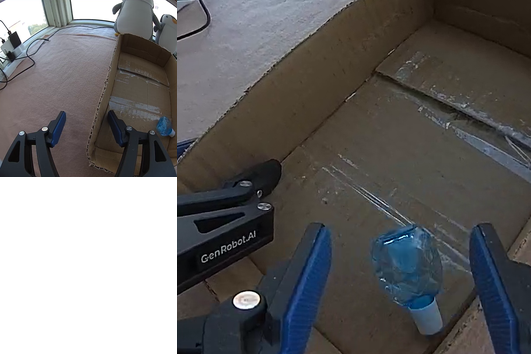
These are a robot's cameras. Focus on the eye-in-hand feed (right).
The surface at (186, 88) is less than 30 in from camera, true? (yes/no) yes
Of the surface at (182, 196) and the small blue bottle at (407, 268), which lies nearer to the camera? small blue bottle at (407, 268)
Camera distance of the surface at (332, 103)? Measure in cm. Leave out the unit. 25.7
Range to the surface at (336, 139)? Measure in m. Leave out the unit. 0.249
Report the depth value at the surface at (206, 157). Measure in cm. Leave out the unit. 20.5
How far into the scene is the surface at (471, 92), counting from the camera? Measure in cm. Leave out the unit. 23.9
